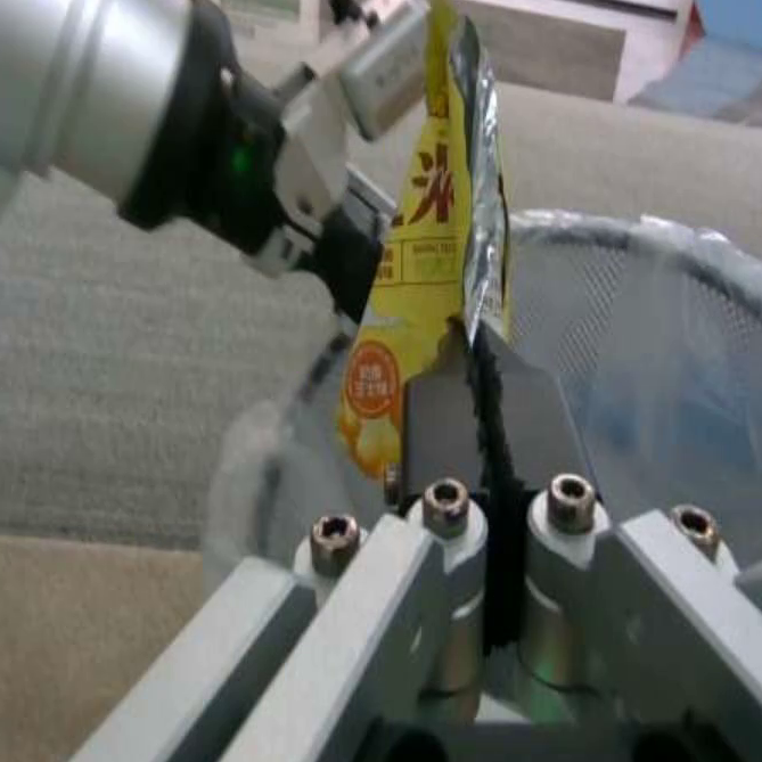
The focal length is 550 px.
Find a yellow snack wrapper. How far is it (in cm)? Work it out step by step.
Position in the image: (442, 267)
Opposite edges: (391, 231), (504, 257)
Apparent size = √((504 - 391)² + (257 - 231)²) = 116 px
True size ≈ 3.2 cm
Distance = focal length · true size / apparent size = 550 · 3.2 / 116 = 15.2 cm
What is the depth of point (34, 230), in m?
0.944
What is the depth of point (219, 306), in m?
0.865
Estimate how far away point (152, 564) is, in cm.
51.8
